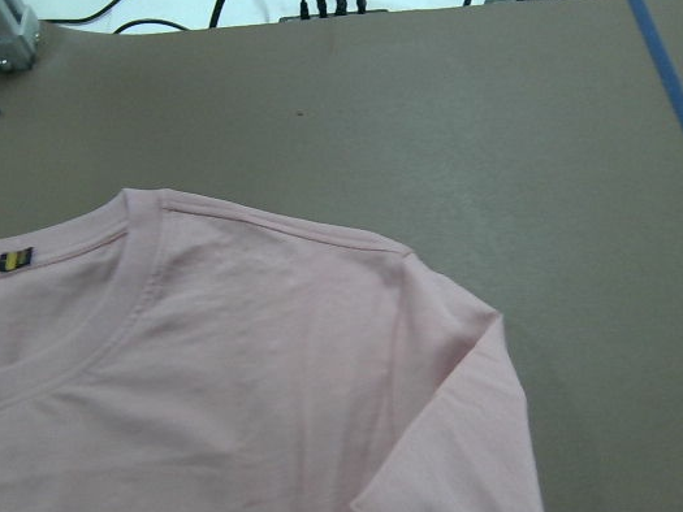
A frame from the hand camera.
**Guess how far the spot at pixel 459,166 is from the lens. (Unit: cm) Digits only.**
32.4

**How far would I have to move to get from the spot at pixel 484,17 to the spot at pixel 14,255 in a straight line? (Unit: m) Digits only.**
0.305

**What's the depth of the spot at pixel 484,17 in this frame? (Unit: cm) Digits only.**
38.1

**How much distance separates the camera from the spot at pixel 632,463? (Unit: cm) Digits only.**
24.4

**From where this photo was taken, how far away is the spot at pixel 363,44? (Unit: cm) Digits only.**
37.4

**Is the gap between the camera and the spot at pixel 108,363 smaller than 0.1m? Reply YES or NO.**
NO.

